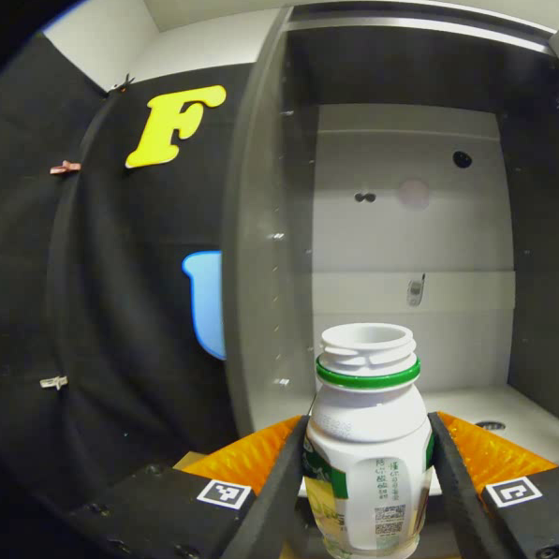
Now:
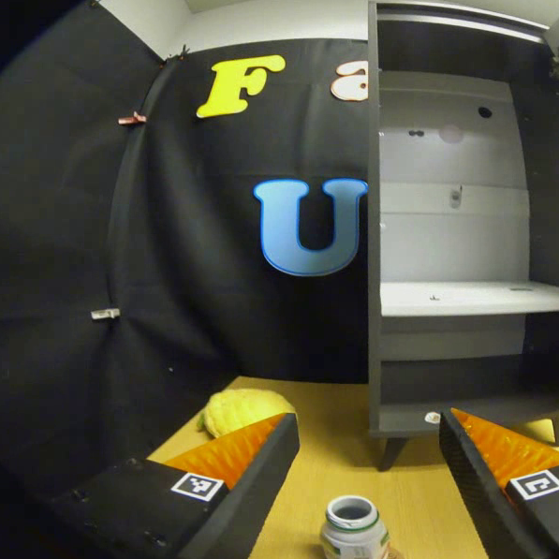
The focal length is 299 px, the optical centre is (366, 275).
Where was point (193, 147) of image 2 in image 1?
[122, 205]
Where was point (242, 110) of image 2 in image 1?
[172, 159]
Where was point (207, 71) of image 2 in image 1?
[143, 108]
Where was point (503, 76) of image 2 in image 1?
[489, 104]
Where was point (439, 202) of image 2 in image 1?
[393, 298]
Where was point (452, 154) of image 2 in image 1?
[414, 226]
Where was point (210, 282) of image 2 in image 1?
[146, 363]
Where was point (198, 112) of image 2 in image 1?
[127, 162]
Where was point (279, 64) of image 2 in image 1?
[219, 97]
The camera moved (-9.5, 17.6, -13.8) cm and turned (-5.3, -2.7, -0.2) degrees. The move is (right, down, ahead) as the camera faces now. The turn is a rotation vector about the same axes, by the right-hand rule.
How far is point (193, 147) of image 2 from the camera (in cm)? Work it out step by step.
Match in image 1: (122, 205)
Lens distortion: too large to triangulate
Depth by eye ~ 74.8 cm
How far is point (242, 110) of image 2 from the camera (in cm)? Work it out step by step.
Match in image 1: (172, 159)
Lens distortion: too large to triangulate
Depth by eye ~ 75.8 cm
